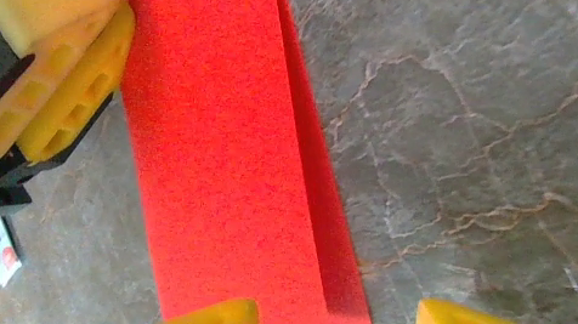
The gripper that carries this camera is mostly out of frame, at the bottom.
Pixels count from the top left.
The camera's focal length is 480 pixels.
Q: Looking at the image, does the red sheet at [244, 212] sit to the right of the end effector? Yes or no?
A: No.
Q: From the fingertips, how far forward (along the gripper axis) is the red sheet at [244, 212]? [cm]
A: 5.2 centimeters.
